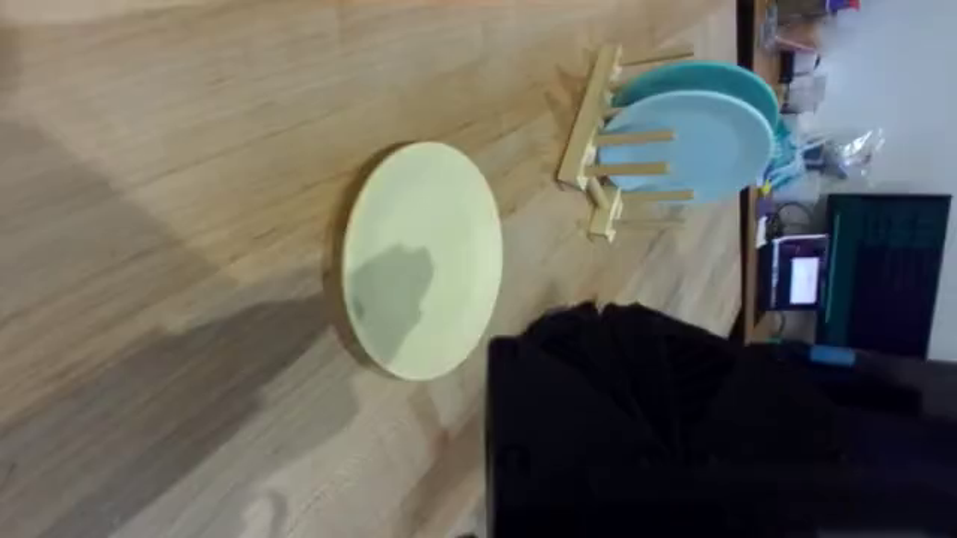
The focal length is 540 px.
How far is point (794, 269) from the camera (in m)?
2.165
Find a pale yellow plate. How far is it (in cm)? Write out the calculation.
Position in the image: (423, 257)
Edge pixels: (421, 142), (421, 380)
Size in pixels = 380 − 142 = 238 px
Physical size ≈ 11.2 cm
Distance = focal length × physical size / size in pixels = 540 × 11.2 / 238 = 25.4 cm
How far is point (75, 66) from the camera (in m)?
0.149
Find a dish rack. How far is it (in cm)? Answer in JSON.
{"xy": [601, 138], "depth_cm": 37.5}
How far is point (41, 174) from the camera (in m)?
0.144
